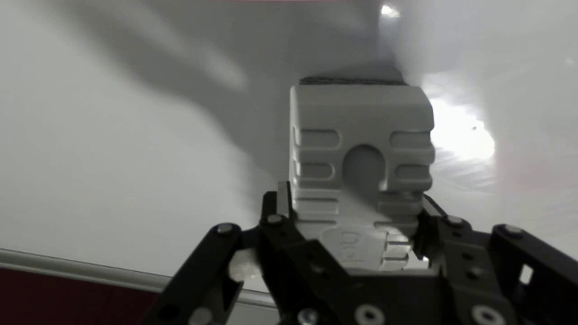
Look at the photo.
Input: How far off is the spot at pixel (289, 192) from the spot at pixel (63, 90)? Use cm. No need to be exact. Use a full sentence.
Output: The 3D distance between the spot at pixel (63, 90) and the spot at pixel (289, 192) comes to 14 cm.
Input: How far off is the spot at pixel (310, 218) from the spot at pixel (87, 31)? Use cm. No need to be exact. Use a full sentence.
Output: The 3D distance between the spot at pixel (87, 31) and the spot at pixel (310, 218) comes to 14 cm.
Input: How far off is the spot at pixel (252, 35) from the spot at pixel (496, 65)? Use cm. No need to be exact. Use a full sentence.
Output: The 3D distance between the spot at pixel (496, 65) and the spot at pixel (252, 35) comes to 11 cm.
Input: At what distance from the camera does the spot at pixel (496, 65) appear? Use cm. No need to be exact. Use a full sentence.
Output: From where the picture was taken, the spot at pixel (496, 65) is about 15 cm away.
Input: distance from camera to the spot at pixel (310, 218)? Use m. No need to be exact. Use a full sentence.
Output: The distance between the lens and the spot at pixel (310, 218) is 0.14 m.
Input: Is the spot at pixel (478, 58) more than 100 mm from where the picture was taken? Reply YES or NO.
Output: YES.
